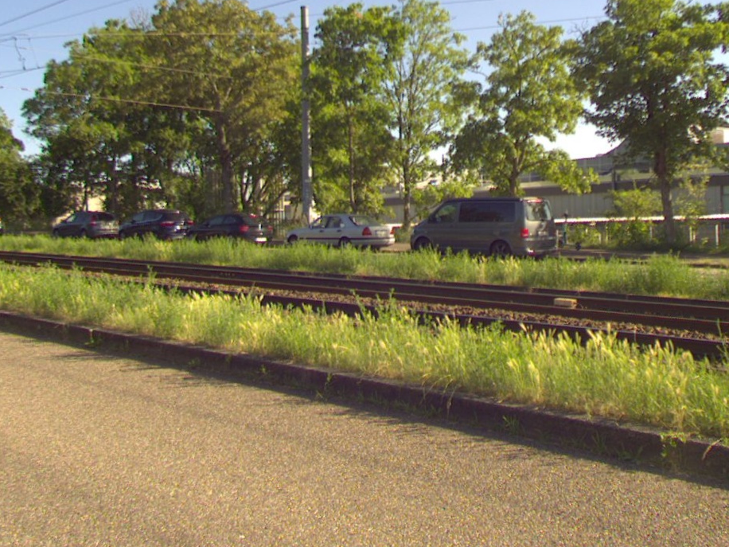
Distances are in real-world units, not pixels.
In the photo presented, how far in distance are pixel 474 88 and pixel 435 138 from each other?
9.39 feet

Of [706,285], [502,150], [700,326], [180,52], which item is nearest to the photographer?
[700,326]

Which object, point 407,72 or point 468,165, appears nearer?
point 468,165

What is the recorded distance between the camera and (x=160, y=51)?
43.2 m

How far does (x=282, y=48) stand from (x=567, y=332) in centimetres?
3735

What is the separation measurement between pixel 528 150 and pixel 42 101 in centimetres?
2849

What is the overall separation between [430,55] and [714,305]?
3098cm

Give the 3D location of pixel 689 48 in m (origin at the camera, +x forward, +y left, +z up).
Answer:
(23.92, -10.16, 6.77)

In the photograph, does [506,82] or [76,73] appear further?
[76,73]

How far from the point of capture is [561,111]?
106 ft

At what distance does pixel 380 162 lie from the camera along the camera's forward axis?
1791 inches

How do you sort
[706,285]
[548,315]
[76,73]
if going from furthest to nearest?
1. [76,73]
2. [706,285]
3. [548,315]

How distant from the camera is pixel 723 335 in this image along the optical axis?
372 inches

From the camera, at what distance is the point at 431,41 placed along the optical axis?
1629 inches

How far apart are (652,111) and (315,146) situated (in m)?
19.4

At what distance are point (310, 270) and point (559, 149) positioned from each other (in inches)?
756

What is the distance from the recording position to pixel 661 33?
25409 millimetres

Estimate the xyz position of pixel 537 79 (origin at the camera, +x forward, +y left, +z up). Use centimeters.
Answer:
(3273, -733, 796)

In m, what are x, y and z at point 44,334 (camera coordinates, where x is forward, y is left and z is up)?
(9.46, 3.70, -0.67)

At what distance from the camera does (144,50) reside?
40.5m

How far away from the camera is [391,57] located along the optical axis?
121 feet

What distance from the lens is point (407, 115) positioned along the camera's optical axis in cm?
3918
